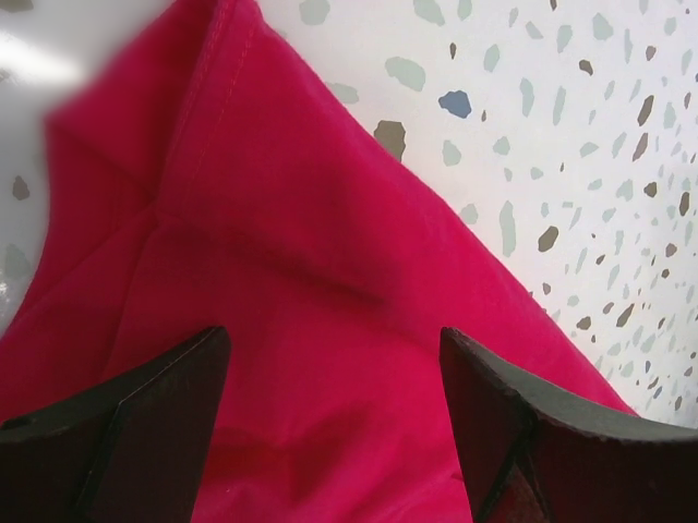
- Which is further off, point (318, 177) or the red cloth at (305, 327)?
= red cloth at (305, 327)
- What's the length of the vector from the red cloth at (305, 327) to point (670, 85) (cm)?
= 29
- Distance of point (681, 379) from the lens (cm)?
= 44
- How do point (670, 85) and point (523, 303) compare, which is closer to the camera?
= point (523, 303)
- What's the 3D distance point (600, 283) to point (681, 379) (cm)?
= 25
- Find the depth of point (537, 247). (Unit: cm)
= 25
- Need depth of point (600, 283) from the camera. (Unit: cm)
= 30
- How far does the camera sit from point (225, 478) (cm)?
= 16
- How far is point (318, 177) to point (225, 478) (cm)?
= 12
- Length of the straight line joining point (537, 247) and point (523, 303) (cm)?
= 5
